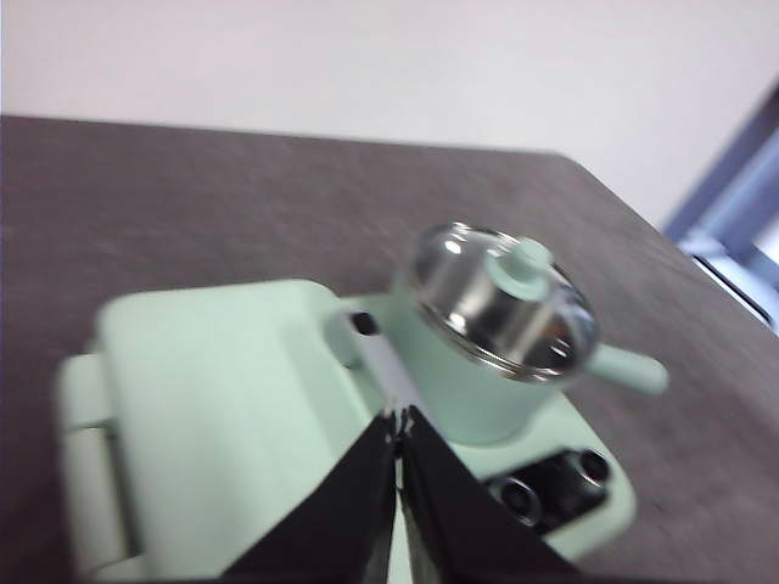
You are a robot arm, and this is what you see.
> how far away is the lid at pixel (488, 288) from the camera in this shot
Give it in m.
about 0.39 m
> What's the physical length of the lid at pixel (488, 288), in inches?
about 6 in
